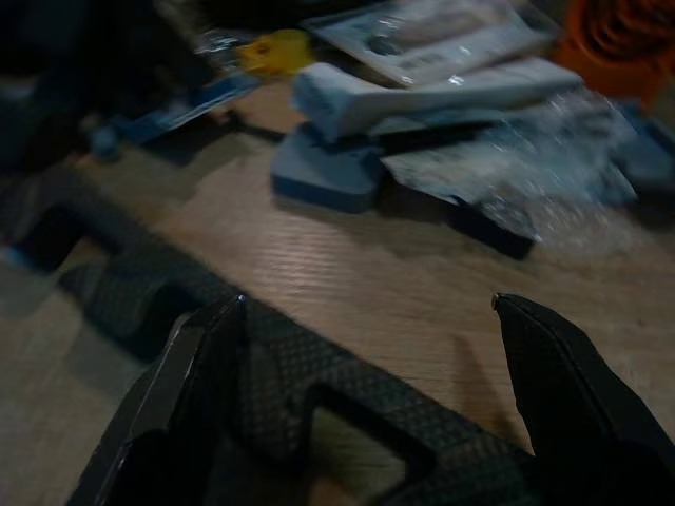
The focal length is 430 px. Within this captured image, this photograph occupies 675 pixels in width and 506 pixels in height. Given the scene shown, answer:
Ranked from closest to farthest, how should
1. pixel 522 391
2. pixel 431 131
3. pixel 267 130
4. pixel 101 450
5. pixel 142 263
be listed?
pixel 101 450 < pixel 522 391 < pixel 142 263 < pixel 431 131 < pixel 267 130

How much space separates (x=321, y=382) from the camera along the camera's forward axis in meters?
0.101

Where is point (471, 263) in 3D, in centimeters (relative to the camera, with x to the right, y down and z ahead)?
(4.9, 0.5, 15.7)

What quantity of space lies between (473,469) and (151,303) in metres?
0.089

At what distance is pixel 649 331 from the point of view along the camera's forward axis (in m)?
0.141

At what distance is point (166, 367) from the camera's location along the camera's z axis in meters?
0.075

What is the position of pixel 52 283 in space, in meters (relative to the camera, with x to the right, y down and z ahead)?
(-0.099, 0.012, 0.148)

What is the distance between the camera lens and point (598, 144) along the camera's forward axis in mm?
168

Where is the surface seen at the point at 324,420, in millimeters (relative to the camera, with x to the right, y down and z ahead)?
(-4, 47, 118)

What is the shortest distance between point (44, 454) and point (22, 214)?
0.238 feet

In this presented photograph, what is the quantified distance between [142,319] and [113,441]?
5.5 cm

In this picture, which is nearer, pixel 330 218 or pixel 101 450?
pixel 101 450

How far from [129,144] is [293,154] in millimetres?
86

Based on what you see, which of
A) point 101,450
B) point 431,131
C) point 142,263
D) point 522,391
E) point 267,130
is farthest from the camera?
point 267,130

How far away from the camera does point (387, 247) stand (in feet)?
0.532

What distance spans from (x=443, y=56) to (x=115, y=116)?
152mm

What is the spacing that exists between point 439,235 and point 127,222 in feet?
0.359

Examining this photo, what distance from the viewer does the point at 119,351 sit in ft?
0.429

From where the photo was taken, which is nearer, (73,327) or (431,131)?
(73,327)

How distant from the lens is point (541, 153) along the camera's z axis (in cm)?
16.7

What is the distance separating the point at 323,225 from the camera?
17.1 cm

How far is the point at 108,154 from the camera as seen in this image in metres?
0.200

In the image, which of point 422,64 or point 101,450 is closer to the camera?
point 101,450
